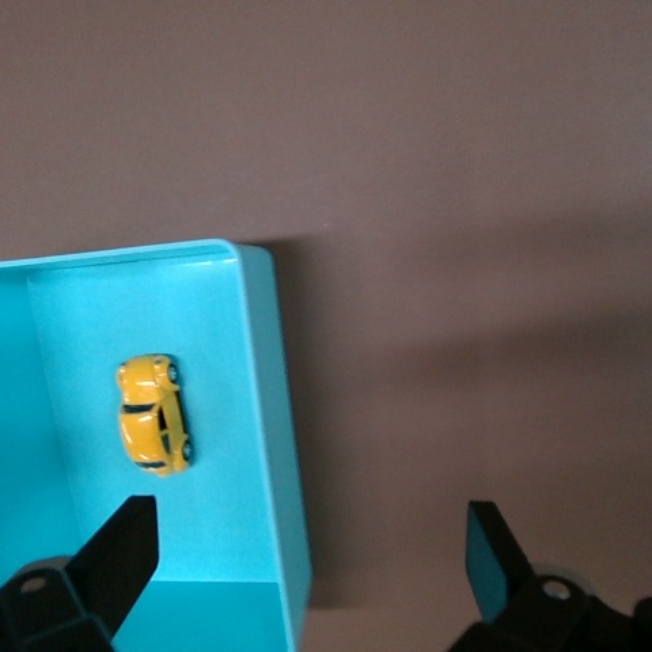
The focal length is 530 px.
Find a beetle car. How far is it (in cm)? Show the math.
Location: (152, 414)
Edges: (139, 356), (162, 475)
Size in pixels = sqrt((162 - 139)^2 + (475 - 356)^2) = 121 px
Physical size ≈ 10.2 cm
Depth = focal length * physical size / size in pixels = 530 * 10.2 / 121 = 44.7 cm
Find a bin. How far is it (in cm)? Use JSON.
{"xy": [264, 408], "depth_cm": 33.8}
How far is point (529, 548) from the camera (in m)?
0.433
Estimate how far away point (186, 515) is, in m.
0.469
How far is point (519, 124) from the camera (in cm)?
36.9
